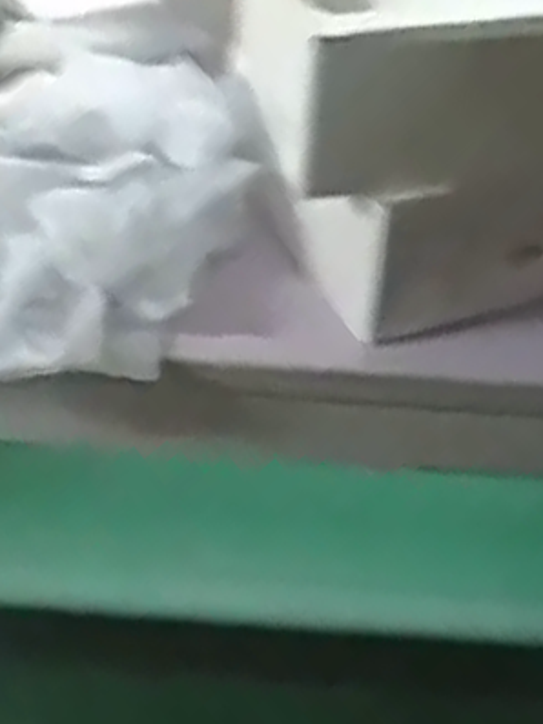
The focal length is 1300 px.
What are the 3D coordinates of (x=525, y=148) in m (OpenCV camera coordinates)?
(0.096, -0.081, 0.503)

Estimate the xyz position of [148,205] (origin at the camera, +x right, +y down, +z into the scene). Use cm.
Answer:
(-5.0, -6.4, 52.9)

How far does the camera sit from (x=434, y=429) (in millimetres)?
551

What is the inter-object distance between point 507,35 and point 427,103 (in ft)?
0.12

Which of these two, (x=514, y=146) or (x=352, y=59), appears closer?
(x=352, y=59)

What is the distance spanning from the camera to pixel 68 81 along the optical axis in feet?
1.89

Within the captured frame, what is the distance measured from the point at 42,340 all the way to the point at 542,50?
8.48 inches

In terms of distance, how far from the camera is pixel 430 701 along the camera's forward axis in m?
0.95

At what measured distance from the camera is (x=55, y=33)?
2.019 feet

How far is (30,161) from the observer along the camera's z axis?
1.775ft

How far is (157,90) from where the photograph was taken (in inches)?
22.57

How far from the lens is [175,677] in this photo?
943 mm

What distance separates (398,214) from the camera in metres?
0.50

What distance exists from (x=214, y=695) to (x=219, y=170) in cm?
49.5

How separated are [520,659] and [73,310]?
22.53 inches

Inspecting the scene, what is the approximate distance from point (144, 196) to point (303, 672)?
20.11 inches

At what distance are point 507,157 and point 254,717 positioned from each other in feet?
1.78

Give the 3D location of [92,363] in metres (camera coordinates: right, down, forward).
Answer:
(-0.070, 0.001, 0.505)

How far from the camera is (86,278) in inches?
20.28
